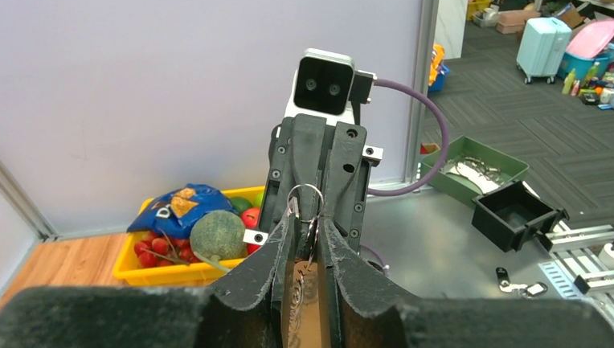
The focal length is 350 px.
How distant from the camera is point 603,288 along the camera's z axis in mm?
642

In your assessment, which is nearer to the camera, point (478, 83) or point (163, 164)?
point (163, 164)

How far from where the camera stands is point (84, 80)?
2.406ft

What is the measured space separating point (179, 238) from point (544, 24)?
3.725 meters

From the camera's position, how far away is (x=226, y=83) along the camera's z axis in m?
0.766

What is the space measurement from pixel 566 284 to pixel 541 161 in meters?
1.965

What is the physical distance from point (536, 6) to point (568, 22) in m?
0.961

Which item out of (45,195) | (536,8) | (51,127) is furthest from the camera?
(536,8)

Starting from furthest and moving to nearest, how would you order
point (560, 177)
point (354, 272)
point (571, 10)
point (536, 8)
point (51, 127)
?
1. point (536, 8)
2. point (571, 10)
3. point (560, 177)
4. point (51, 127)
5. point (354, 272)

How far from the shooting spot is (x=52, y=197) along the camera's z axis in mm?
898

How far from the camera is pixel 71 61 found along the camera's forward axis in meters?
0.708

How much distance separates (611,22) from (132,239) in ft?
13.466

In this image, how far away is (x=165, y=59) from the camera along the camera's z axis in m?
0.725

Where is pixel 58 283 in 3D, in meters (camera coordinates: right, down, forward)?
(-0.573, 0.252, 0.787)

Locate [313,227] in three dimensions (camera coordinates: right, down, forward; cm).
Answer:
(0.3, 2.5, 16.1)

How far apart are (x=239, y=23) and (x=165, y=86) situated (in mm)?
213

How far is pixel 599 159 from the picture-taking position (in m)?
2.256

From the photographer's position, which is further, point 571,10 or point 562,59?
point 571,10

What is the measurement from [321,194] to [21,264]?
0.995m

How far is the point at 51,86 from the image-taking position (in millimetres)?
735

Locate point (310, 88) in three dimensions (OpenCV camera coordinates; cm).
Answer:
(0.3, -6.4, 26.4)

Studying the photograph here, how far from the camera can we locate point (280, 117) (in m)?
0.827
